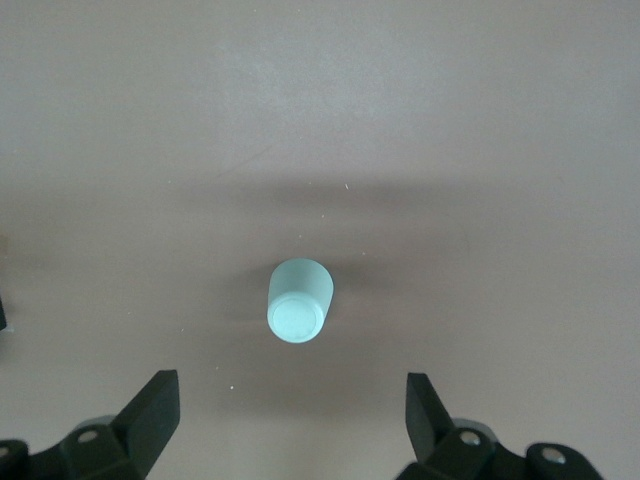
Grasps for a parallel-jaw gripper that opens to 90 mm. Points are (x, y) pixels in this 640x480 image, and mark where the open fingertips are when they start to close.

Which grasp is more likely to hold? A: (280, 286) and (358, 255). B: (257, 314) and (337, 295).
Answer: B

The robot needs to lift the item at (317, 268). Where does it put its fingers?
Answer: [[260, 295], [335, 309]]

